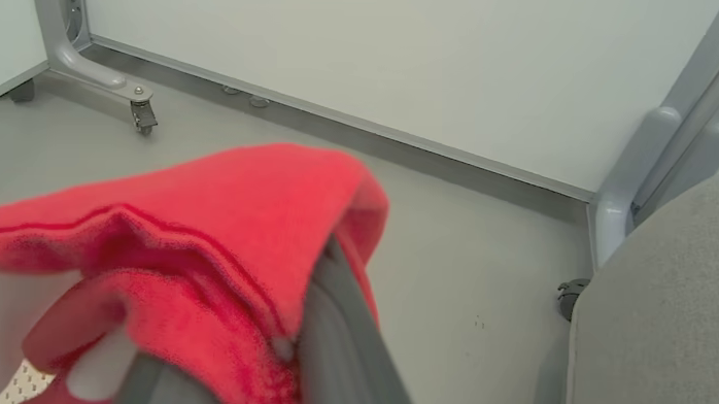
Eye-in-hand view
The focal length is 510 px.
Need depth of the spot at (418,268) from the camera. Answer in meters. About 0.751 metres
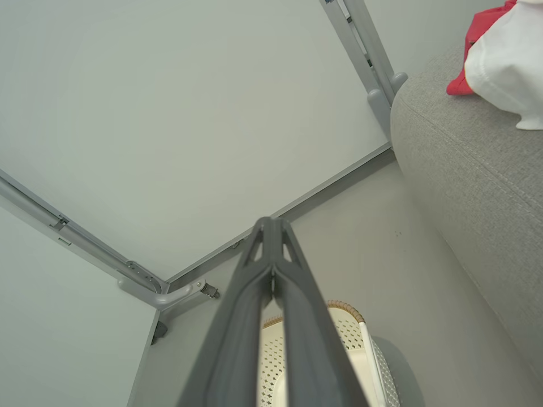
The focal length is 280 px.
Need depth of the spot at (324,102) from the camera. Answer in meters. About 0.724 metres
